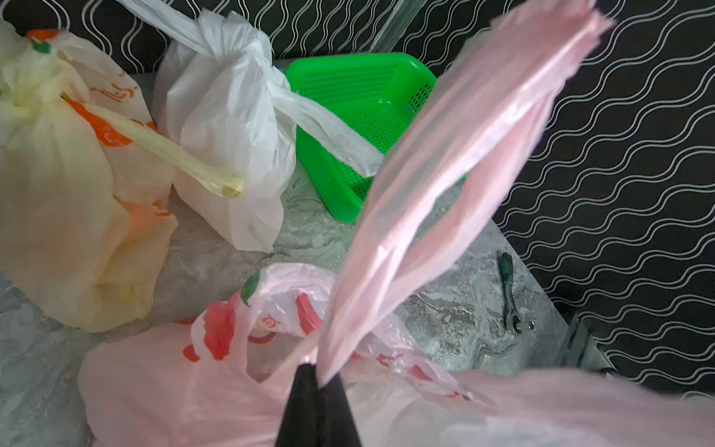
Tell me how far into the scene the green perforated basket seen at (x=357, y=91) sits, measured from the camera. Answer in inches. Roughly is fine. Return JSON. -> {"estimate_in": 24}
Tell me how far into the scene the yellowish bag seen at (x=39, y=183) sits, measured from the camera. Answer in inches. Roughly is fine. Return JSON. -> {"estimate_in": 7}
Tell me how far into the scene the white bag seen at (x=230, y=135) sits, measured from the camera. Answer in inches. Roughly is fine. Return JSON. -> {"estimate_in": 11}
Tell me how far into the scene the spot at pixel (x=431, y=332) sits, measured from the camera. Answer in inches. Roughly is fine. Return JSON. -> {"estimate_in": 20}
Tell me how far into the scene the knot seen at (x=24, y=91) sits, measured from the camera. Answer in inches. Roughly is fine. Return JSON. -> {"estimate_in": 7}
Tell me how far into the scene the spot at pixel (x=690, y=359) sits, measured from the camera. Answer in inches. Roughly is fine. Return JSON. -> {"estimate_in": 26}
